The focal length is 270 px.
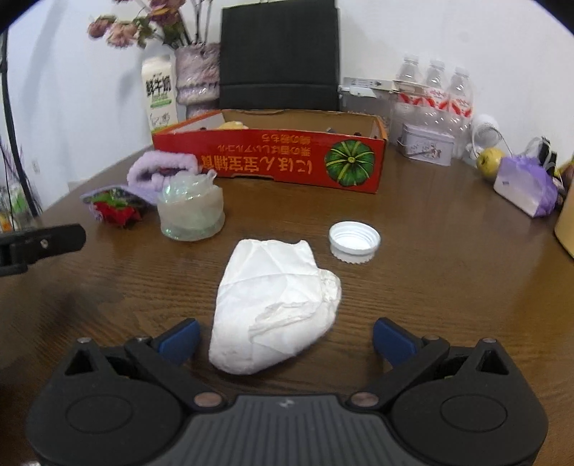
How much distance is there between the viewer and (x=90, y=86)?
2.049ft

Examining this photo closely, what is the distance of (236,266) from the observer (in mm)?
179

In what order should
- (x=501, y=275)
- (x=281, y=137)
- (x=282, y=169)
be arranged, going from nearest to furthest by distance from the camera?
(x=501, y=275)
(x=281, y=137)
(x=282, y=169)

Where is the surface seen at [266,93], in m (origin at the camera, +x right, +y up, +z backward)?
(-0.044, 0.341, -0.473)

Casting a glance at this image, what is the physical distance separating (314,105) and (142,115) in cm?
58.0

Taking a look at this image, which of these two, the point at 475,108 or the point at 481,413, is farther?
the point at 475,108

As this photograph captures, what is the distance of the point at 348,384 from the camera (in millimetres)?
130

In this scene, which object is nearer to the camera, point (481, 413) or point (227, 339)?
point (481, 413)

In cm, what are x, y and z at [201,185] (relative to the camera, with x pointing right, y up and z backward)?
(-7.2, 6.1, -20.9)

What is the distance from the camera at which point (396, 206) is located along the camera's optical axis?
0.292 meters

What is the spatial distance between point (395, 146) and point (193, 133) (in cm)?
41.8

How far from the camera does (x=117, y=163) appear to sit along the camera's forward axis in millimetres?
486

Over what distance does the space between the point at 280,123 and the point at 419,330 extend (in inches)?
18.88

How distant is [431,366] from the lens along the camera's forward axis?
0.069 meters

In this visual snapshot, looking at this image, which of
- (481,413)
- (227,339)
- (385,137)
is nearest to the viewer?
(481,413)

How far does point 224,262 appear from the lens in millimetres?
211

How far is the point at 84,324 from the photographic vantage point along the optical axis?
0.152m

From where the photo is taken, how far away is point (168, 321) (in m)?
0.162

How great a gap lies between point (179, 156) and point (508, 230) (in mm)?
440

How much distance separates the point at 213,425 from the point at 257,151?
318 mm

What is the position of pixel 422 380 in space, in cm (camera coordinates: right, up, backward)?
(4.0, -3.7, -6.7)

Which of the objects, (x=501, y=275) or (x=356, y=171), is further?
(x=356, y=171)

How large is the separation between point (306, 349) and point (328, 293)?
3.6cm
